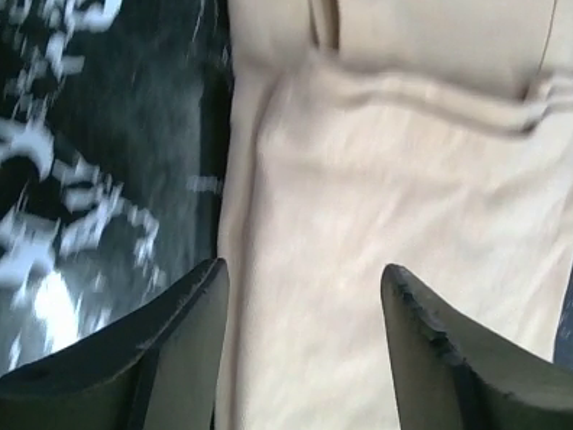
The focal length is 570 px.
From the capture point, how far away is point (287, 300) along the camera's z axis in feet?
0.69

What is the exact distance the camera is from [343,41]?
0.622ft

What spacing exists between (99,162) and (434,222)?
0.15 metres

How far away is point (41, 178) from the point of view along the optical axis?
0.16 metres

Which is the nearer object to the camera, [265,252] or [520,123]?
[265,252]

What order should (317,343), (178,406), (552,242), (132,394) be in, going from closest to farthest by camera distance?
1. (132,394)
2. (178,406)
3. (317,343)
4. (552,242)

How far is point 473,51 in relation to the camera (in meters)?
0.24

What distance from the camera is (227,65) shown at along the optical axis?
7.25 inches

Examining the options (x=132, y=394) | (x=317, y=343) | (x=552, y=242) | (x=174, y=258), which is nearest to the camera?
(x=132, y=394)

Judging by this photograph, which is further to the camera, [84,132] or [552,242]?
[552,242]

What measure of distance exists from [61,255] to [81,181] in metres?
0.02

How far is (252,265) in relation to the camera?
19.5 cm

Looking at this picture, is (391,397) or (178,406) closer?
(178,406)

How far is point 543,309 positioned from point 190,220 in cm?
22.9

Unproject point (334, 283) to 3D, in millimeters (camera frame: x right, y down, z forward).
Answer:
(19, 27, 223)

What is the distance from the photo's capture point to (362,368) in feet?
0.80

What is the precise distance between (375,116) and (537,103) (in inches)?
3.57

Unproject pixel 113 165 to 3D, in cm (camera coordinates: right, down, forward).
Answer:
(-5.1, -1.5, 17.0)

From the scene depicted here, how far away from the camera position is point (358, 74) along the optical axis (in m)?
0.19

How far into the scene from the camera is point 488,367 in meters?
0.08

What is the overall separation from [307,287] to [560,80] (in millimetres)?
164

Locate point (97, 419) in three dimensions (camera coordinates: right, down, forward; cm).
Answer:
(-2.0, 2.2, 6.2)

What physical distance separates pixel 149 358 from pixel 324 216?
131 millimetres
